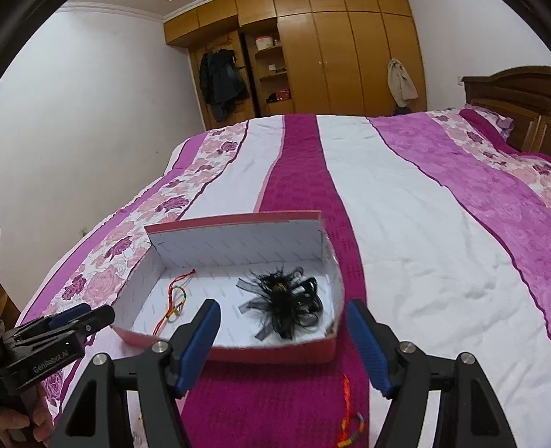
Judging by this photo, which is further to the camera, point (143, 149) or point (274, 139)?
point (143, 149)

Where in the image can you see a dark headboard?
(522, 95)

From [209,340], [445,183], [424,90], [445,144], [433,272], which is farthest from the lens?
[424,90]

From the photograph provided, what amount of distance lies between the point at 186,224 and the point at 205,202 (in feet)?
0.946

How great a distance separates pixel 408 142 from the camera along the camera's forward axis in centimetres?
81.4

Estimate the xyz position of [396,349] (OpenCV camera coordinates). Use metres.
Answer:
(0.045, 0.046, 0.066)

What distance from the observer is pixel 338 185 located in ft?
1.768

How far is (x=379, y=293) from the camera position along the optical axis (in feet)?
0.788

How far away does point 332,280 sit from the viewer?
25.7cm

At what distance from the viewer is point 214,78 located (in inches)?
96.23

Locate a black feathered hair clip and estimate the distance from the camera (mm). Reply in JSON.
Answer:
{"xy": [286, 302], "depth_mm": 218}

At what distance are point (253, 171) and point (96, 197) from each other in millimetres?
1490

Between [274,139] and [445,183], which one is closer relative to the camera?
[445,183]

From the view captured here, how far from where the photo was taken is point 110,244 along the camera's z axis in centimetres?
48.9

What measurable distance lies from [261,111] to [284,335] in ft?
9.973

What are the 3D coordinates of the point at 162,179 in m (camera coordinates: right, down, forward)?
(-0.534, -0.218, 0.970)

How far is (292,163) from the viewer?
765 mm

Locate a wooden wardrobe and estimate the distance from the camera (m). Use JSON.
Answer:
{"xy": [337, 54], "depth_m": 1.888}

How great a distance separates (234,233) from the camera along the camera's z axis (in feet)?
1.015

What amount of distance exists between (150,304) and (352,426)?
30.4cm
